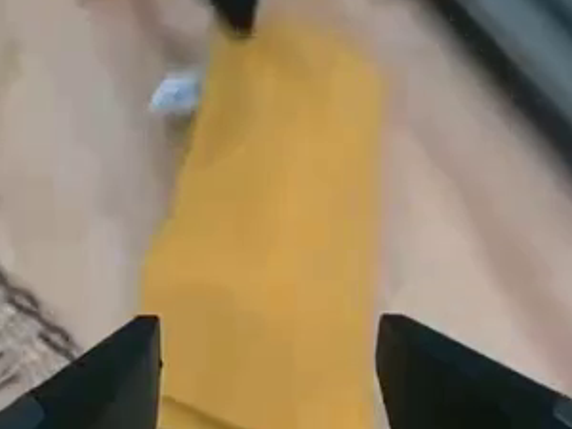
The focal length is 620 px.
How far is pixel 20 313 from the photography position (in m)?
0.302

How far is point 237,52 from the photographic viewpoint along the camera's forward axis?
372mm

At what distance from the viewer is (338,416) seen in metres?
0.290

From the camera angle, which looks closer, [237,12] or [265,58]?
[237,12]

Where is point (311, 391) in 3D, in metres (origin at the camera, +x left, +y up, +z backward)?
(-0.011, -0.084, -0.294)

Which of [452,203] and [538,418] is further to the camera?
[452,203]

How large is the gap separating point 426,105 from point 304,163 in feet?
0.346

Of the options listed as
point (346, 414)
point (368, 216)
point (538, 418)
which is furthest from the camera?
point (368, 216)

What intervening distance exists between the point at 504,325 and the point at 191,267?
0.163 m

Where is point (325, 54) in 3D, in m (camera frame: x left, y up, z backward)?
(-0.022, 0.096, -0.381)

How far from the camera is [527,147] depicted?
397 mm

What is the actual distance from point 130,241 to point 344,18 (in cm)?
22.9

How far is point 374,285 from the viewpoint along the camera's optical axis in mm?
335

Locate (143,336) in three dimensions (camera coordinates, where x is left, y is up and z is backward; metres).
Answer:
(0.022, -0.019, -0.092)

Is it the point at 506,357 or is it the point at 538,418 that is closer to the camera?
the point at 538,418

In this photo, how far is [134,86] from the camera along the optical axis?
0.397 meters

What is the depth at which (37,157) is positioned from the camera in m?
0.360

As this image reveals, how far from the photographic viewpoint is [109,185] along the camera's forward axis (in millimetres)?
354

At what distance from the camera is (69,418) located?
0.209 feet

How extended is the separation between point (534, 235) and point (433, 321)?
0.083 m

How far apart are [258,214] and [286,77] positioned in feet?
0.293

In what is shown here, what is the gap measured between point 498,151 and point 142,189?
216 millimetres

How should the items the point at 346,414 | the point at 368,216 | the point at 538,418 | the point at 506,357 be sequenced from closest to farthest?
the point at 538,418
the point at 346,414
the point at 506,357
the point at 368,216
